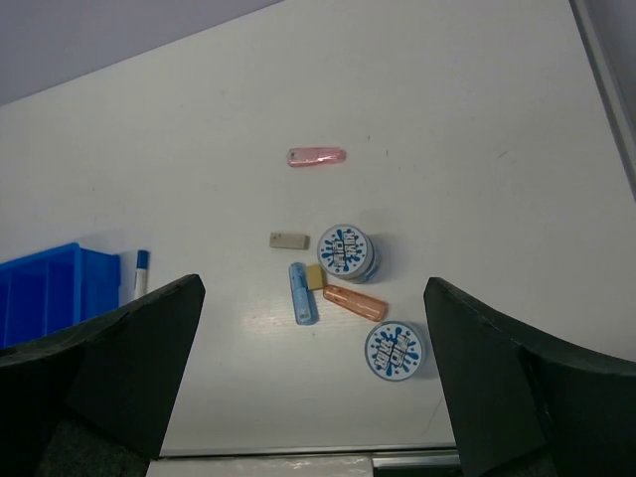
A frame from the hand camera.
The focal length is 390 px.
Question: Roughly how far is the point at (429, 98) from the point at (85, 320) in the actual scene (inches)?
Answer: Straight line: 22.7 in.

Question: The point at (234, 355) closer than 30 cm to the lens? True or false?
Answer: False.

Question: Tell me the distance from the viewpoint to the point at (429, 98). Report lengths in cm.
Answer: Looks like 53.7 cm.

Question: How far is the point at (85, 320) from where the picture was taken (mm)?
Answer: Estimated at 549 mm.

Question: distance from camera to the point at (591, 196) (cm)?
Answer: Approximately 44.9 cm.

